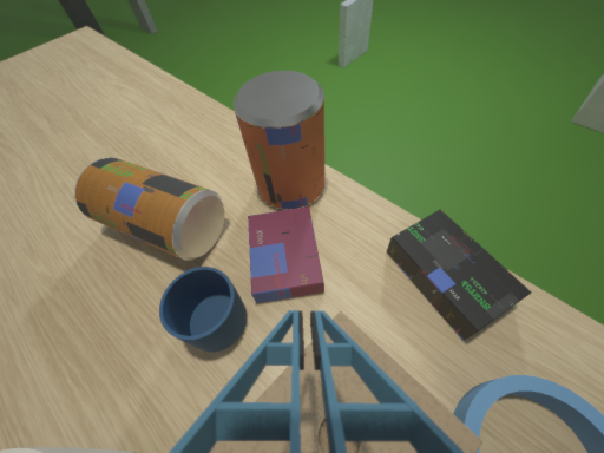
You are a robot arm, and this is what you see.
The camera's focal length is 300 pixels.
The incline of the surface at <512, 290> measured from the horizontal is 0 degrees.
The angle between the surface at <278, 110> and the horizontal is 0 degrees.
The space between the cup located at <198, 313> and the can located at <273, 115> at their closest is 0.095m.
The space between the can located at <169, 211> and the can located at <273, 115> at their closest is 0.039m.
